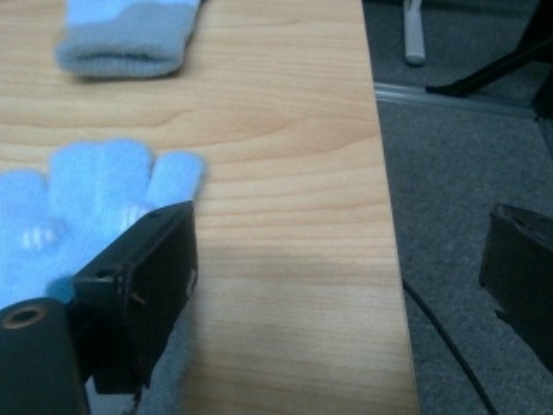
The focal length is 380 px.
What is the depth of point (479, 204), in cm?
95.5
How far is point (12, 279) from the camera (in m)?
0.11
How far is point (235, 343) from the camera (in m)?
0.11
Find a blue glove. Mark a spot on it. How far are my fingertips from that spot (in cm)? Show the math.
Where the fingertips would meet: pixel (331, 229), depth ≈ 11.2 cm
Blue glove: pixel (130, 33), depth ≈ 18.3 cm
Ahead = object depth - fingertip depth = 18.3 - 11.2 = 7.1 cm
Right of the fingertips ≈ -9.3 cm
Down from the fingertips ≈ -9.1 cm
Straight-line distance = √(ahead² + right² + down²) = √(7.1² + (-9.3)² + (-9.1)²) = 14.8 cm
